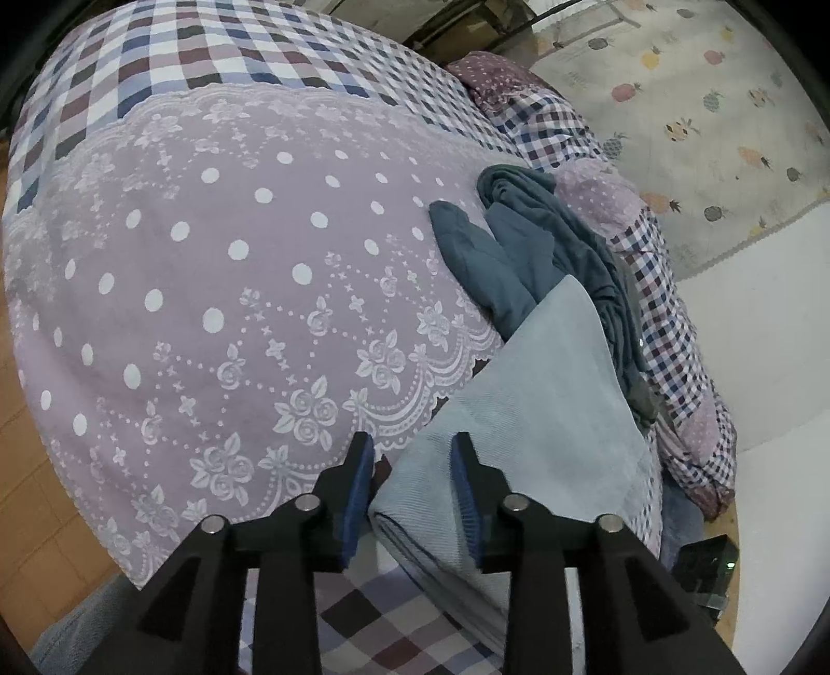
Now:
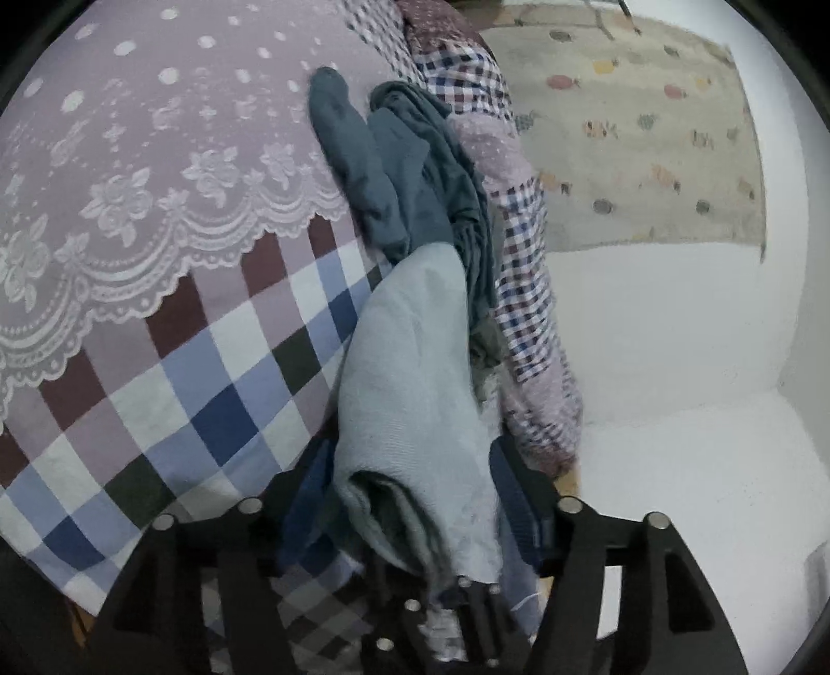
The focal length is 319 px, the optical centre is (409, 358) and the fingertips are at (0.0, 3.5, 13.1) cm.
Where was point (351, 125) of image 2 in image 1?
[482, 252]
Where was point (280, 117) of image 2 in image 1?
[420, 276]
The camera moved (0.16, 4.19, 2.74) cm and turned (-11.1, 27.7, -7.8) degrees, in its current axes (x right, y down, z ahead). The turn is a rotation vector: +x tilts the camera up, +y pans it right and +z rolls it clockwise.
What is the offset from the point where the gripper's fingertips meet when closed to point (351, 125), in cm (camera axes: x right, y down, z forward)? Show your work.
Match in image 1: (482, 252)
Lens distortion: too large to triangulate
Depth ~ 16.5 cm
Right of the camera ~ -3.8 cm
Down from the camera ~ -15.3 cm
From the fingertips = (right, down, depth) - fingertips = (-3.8, -15.3, 16.5) - (0.0, 3.5, 13.1) = (-3.8, -18.8, 3.4) cm
Between the fingers? no
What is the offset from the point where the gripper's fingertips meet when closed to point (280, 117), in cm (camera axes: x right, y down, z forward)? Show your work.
Match in image 1: (420, 276)
Lens distortion: too large to triangulate
Depth ~ 11.6 cm
Right of the camera ~ -6.5 cm
Down from the camera ~ -12.1 cm
From the fingertips = (right, down, depth) - fingertips = (-6.5, -12.1, 11.6) - (0.0, 3.5, 13.1) = (-6.5, -15.6, -1.5) cm
Between the fingers? no
